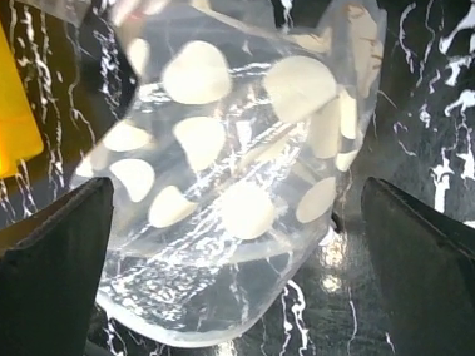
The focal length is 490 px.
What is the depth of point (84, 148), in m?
0.485
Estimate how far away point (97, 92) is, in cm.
46.1
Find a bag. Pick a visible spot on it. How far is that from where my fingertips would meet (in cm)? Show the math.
Where the fingertips would meet: at (235, 188), depth ≈ 14.9 cm
Bag: at (231, 163), depth ≈ 22.1 cm
Forward = object depth - fingertip depth = 22.1 - 14.9 = 7.2 cm
Right of the fingertips ≈ -0.3 cm
Down from the fingertips ≈ -0.2 cm
Straight-line distance = √(forward² + right² + down²) = √(7.2² + (-0.3)² + (-0.2)²) = 7.2 cm
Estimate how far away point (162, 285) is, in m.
0.258
